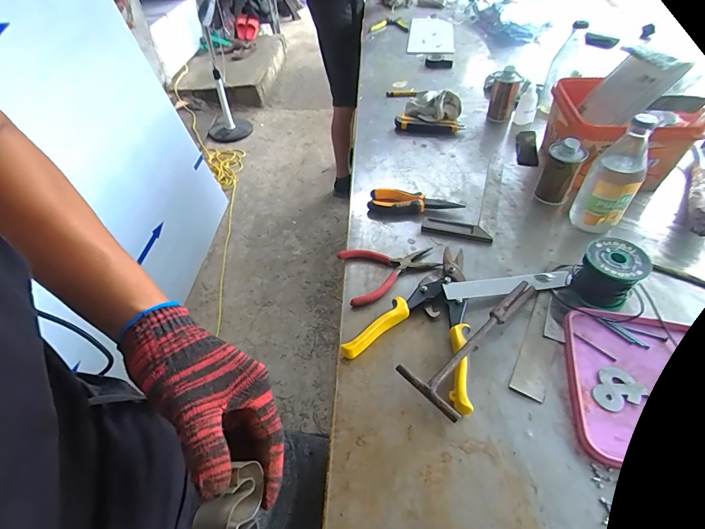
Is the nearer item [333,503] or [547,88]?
[333,503]

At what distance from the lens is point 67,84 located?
1364 millimetres

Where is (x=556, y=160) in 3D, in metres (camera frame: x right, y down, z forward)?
(0.330, -0.168, 0.601)

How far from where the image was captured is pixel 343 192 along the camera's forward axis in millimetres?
1937

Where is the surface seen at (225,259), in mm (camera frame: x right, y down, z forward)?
(-567, -23, 1656)

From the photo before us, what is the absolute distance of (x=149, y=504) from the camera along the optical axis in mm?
307

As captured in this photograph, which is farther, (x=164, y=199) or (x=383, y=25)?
(x=164, y=199)

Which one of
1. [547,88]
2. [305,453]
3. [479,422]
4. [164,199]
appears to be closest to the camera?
[479,422]

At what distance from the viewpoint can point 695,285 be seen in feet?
1.640

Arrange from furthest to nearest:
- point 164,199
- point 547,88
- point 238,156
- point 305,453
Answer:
point 238,156 > point 164,199 > point 547,88 > point 305,453

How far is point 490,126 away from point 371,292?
0.557 meters

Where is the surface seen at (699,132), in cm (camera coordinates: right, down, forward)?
(52.3, -19.9, 55.8)

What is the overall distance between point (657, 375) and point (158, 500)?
1.728ft

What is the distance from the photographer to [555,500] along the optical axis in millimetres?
346

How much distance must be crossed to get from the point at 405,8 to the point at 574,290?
1488 millimetres

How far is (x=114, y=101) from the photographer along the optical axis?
1.434 meters

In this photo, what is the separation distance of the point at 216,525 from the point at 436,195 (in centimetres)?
57.9

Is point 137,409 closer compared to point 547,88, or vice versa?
point 137,409

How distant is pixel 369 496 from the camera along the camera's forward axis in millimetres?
357

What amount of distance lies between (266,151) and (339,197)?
0.703 metres

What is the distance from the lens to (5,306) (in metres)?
0.211

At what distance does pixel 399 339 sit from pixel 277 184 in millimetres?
1736

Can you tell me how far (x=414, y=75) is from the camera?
42.56 inches
